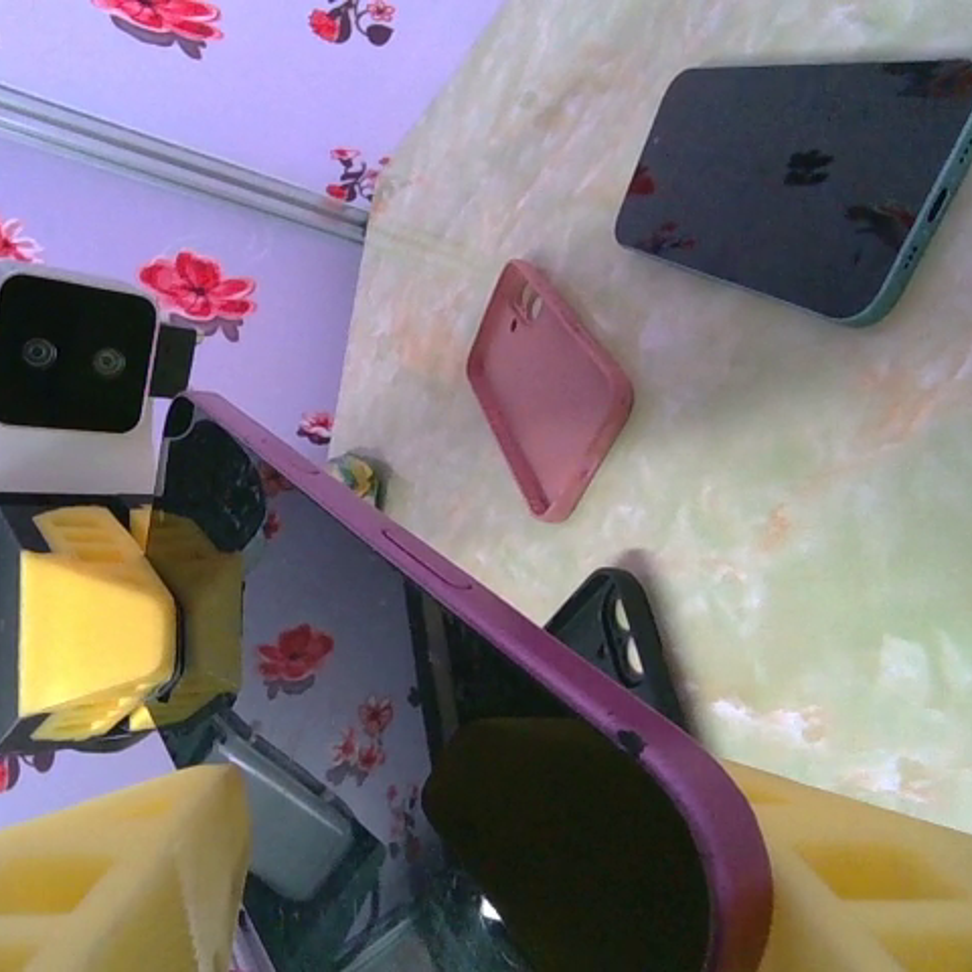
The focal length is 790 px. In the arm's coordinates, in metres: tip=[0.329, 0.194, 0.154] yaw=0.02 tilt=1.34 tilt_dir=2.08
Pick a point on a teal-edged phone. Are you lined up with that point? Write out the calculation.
Teal-edged phone: at (806, 183)
Going straight down, the gripper lands at: (451, 796)
Offset right in the image ≈ 0.004 m
Offset up in the image ≈ 0.191 m
Image right, in the arm's axes = (cos(yaw), sin(yaw)) = (cos(0.02), sin(0.02)) = (1.000, 0.020)
Image up, in the arm's axes = (-sin(yaw), cos(yaw)) = (-0.020, 1.000)
Move = offset right · image right + offset up · image up = 0.004 · (1.000, 0.020) + 0.191 · (-0.020, 1.000) = (0.000, 0.191) m
New position = tip + move = (0.329, 0.194) + (0.000, 0.191) = (0.329, 0.385) m
Length of the move = √(0.000² + 0.191²) = 0.191 m
Lined up (within 0.02 m)? 0.191 ≥ 0.02, so no
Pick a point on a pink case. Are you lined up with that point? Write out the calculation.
Pink case: at (547, 385)
Going straight down, the gripper lands at: (451, 796)
Offset right in the image ≈ -0.148 m (measured in the arm's xy plane; from this camera angle, the point appears right of the landing spot)
Offset up in the image ≈ 0.232 m
Image right, in the arm's axes = (cos(yaw), sin(yaw)) = (cos(0.02), sin(0.02)) = (1.000, 0.020)
Image up, in the arm's axes = (-sin(yaw), cos(yaw)) = (-0.020, 1.000)
Move = offset right · image right + offset up · image up = -0.148 · (1.000, 0.020) + 0.232 · (-0.020, 1.000) = (-0.153, 0.229) m
New position = tip + move = (0.329, 0.194) + (-0.153, 0.229) = (0.176, 0.423) m
Length of the move = √((-0.153)² + 0.229²) = 0.275 m
Lined up (within 0.02 m)? 0.275 ≥ 0.02, so no
